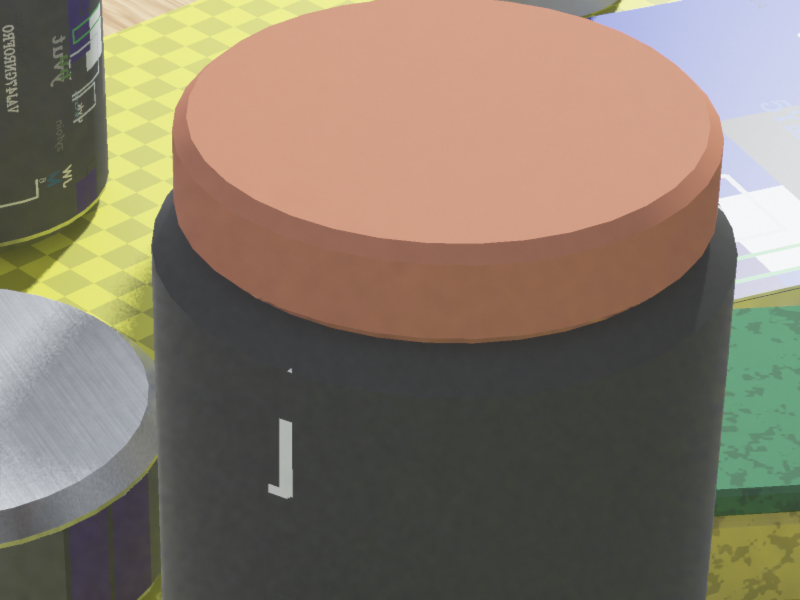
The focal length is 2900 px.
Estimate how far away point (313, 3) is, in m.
0.750
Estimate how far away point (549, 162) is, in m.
0.385
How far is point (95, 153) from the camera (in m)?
0.645
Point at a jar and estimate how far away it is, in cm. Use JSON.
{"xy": [441, 313], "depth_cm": 37.0}
